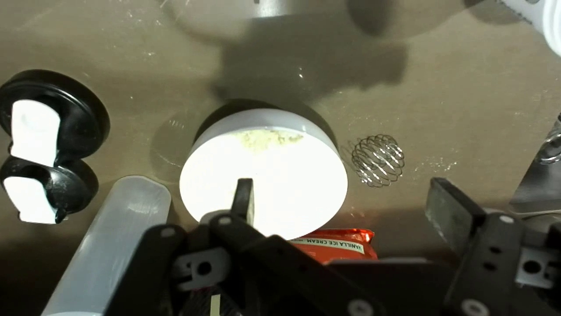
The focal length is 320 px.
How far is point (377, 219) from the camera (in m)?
0.46
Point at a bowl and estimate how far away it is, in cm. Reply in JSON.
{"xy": [289, 184], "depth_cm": 31.3}
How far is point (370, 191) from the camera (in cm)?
42.5
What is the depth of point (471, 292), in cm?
7.4
